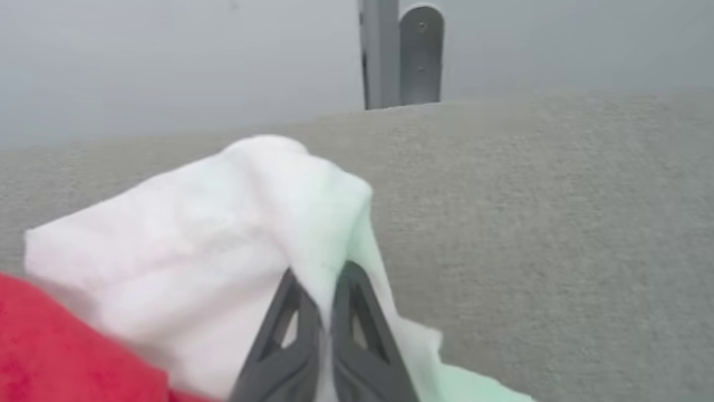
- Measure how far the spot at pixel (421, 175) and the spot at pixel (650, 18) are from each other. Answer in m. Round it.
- approximately 0.45 meters
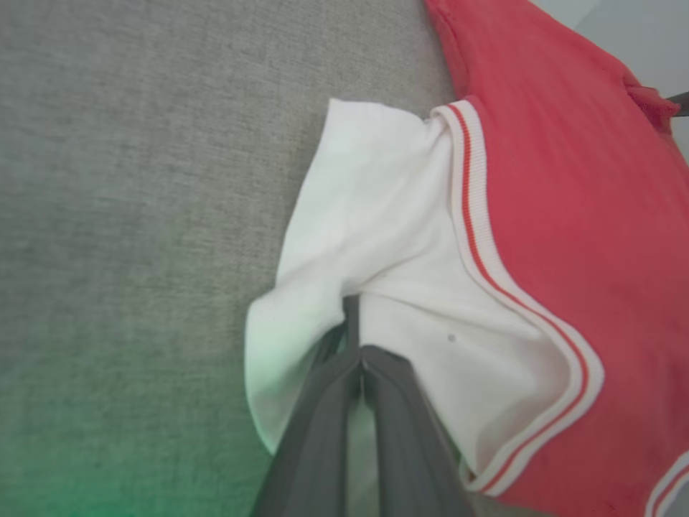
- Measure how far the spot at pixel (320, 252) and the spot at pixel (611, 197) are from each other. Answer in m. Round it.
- approximately 0.18 meters
